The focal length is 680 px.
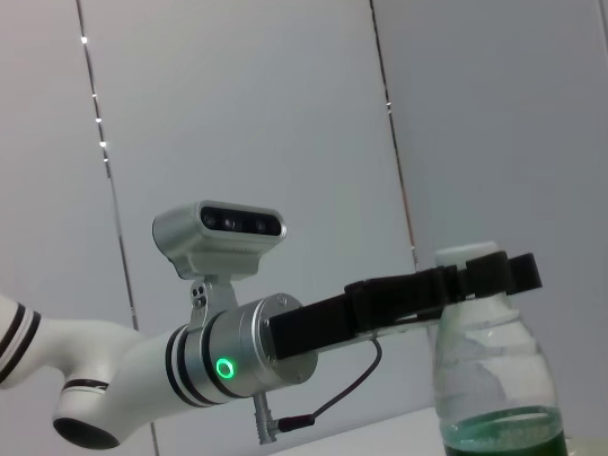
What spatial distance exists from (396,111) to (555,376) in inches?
16.82

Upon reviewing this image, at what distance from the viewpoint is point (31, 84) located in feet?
2.75

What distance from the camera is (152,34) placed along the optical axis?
894 millimetres

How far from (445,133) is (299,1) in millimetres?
284

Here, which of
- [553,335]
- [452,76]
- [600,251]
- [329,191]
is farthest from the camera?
[329,191]

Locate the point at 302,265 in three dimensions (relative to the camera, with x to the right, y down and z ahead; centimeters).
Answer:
(-0.2, 5.2, 94.1)

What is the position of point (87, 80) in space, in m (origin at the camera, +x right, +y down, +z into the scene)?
(-0.270, -0.183, 0.862)

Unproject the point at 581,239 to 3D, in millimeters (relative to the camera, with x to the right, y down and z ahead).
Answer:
(279, 12, 689)

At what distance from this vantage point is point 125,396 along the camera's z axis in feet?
1.56

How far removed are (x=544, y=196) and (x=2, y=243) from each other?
2.028 ft

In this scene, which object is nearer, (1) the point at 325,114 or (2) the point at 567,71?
(2) the point at 567,71

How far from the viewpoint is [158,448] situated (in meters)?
0.86

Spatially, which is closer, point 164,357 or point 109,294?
point 164,357

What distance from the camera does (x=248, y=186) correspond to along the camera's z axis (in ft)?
3.03

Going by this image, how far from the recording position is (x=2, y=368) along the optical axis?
0.48 m

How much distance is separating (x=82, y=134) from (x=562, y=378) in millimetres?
632

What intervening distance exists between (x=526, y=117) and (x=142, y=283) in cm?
50.0

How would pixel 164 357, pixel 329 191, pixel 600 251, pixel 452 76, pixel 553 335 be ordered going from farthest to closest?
1. pixel 329 191
2. pixel 452 76
3. pixel 553 335
4. pixel 600 251
5. pixel 164 357

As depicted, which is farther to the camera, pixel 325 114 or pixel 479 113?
pixel 325 114

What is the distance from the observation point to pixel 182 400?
1.504 ft

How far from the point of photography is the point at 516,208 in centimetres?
77.5

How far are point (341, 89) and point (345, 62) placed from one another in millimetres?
40

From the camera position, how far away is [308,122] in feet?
3.14
